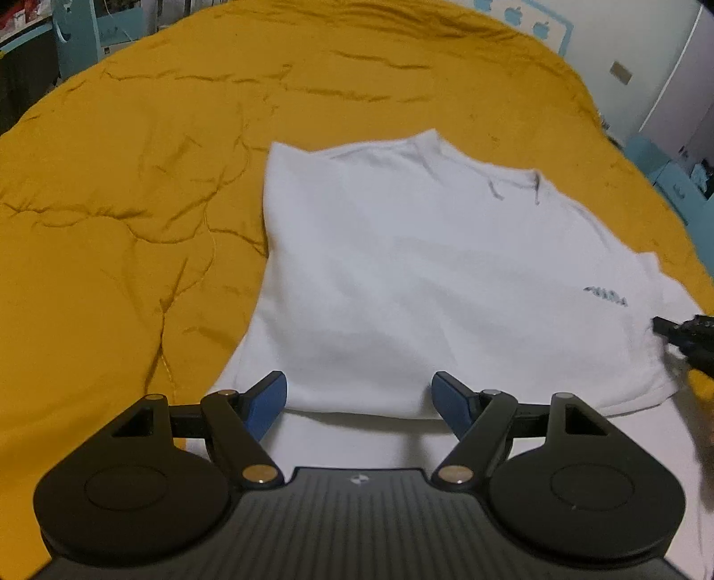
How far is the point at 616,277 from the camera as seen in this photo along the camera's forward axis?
30.7 cm

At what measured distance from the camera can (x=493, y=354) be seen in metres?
0.211

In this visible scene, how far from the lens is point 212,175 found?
0.261 meters

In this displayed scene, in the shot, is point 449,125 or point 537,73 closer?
point 449,125

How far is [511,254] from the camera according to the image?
0.910 feet

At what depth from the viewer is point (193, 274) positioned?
0.203m

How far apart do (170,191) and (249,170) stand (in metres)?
0.075

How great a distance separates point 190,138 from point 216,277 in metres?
0.194

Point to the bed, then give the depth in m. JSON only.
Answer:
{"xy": [134, 201], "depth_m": 0.224}

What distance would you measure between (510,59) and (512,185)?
3.956ft

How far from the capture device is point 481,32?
1.029m

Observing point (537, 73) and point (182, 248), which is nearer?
point (182, 248)

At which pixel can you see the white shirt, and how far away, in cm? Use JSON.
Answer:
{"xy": [402, 268], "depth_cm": 23.2}

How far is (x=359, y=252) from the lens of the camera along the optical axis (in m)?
0.230

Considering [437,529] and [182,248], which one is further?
[182,248]

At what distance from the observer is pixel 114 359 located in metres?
0.153

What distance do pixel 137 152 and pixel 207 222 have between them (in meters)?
0.140

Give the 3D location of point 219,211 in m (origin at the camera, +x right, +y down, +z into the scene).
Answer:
(-0.107, -0.070, 0.240)

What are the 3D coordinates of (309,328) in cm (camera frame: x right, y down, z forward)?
(-2.7, 1.6, 18.8)
